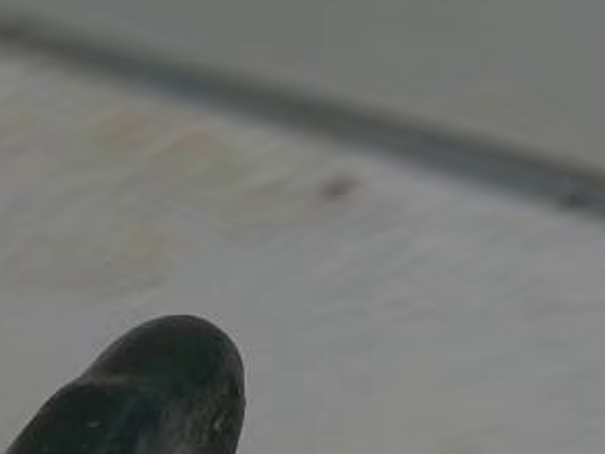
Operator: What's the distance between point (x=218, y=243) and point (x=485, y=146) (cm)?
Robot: 6.1 centimeters
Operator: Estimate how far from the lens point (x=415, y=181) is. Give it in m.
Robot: 0.181 meters
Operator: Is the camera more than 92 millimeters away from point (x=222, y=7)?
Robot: Yes
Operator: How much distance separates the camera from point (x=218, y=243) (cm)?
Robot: 18.7 centimeters
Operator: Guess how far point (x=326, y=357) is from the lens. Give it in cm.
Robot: 20.1 centimeters
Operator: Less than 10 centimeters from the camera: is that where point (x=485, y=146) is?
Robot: No
